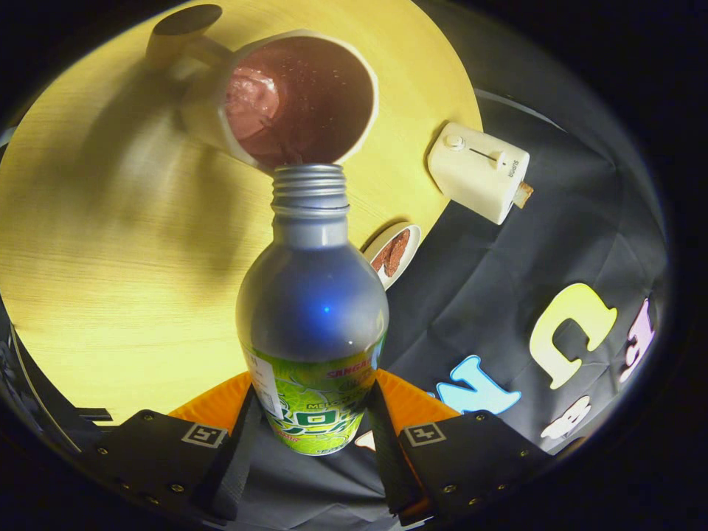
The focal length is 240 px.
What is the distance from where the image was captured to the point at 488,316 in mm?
592

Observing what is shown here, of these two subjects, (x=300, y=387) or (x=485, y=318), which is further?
(x=485, y=318)

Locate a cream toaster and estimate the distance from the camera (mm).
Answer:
[477,172], 331 mm

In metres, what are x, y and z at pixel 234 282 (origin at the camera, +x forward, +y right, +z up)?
(0.263, -0.142, -0.022)

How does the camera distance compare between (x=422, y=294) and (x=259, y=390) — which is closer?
(x=259, y=390)

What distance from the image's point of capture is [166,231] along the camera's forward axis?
16.8cm

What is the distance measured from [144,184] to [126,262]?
8.7 centimetres

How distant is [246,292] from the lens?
0.082 m

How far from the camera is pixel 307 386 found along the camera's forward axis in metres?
0.082

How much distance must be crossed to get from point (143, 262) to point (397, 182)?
379 mm

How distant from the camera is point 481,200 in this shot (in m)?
0.387

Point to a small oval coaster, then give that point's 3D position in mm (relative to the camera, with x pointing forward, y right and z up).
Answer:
[393, 252], at (492, 82, 31)

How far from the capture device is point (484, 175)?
0.325m

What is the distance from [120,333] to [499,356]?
0.816m

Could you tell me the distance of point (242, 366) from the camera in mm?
402

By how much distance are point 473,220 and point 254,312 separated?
71.4 centimetres

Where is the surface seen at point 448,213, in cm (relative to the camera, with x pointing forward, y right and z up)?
(67.8, 28.8, 17.9)

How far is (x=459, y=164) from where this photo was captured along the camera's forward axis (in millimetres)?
344

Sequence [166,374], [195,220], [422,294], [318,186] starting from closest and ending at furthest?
1. [318,186]
2. [195,220]
3. [166,374]
4. [422,294]
